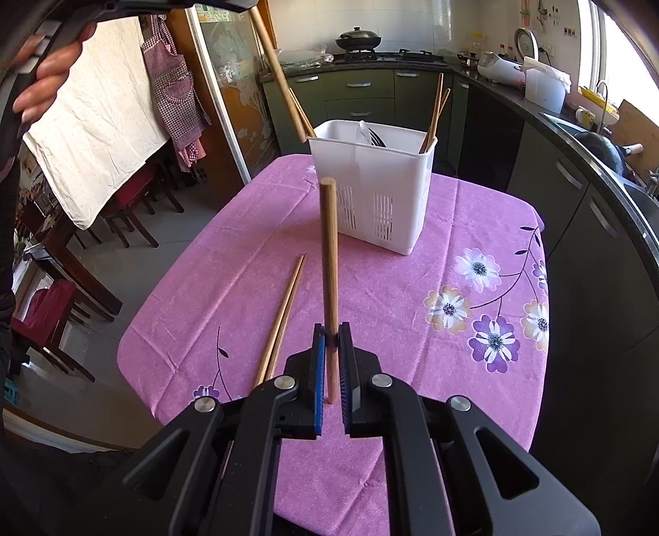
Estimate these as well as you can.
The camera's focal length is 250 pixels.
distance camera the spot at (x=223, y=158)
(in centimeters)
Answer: Depth: 126.0 centimeters.
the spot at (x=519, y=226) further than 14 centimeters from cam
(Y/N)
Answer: Y
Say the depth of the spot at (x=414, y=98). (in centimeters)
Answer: It's roughly 132.8 centimeters from the lens.
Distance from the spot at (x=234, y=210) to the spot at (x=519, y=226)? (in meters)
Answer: Looks like 0.532 meters.
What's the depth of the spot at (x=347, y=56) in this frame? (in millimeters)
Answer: The camera is 1314 millimeters from the spot at (x=347, y=56).
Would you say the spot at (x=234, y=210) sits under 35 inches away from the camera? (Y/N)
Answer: Y
